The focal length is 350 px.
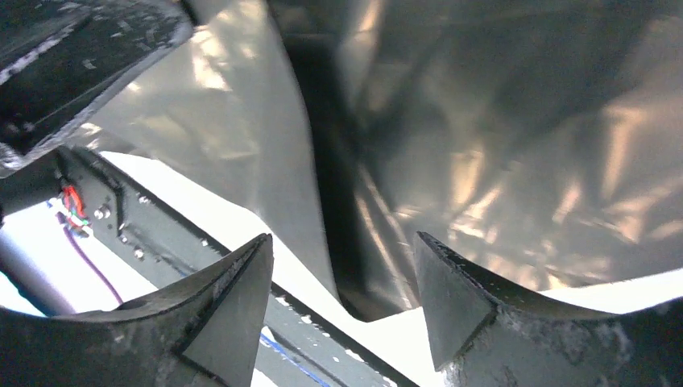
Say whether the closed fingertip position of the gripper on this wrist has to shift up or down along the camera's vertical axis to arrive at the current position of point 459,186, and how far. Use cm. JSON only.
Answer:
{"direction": "up", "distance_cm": 2.4}

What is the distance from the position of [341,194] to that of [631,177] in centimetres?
14.3

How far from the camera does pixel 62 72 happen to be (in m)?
0.12

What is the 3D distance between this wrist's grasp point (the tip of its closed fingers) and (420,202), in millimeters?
65

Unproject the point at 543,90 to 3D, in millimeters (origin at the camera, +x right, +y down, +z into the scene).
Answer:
(84, -45, 146)

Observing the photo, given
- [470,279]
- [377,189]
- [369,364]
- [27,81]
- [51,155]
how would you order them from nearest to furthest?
[470,279] → [27,81] → [377,189] → [369,364] → [51,155]

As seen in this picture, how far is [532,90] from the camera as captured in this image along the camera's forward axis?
0.15m

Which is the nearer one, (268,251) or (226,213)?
(268,251)

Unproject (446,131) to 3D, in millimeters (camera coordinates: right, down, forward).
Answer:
(50, -33, 172)

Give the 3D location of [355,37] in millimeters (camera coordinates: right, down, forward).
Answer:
(5, -80, 173)

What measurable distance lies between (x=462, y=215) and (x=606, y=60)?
3.58 inches

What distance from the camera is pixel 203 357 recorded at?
0.08 metres

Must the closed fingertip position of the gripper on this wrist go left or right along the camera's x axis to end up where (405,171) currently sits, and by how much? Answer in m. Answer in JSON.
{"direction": "right", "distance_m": 0.034}

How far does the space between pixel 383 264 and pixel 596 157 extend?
12.9 centimetres

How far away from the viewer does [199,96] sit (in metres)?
0.23

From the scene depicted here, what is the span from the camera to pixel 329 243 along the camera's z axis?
241 millimetres

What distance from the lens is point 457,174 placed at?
0.18m

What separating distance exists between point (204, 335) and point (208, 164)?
0.678ft

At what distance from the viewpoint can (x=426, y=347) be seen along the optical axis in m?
0.24

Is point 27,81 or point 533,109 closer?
point 27,81

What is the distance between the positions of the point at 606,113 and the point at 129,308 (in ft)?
0.58

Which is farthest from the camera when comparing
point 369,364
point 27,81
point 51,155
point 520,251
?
point 51,155

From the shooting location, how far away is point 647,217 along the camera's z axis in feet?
0.49

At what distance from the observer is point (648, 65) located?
0.421 ft

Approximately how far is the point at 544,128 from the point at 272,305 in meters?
0.25

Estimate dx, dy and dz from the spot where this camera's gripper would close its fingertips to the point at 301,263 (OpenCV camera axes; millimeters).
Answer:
(-32, 31, 112)
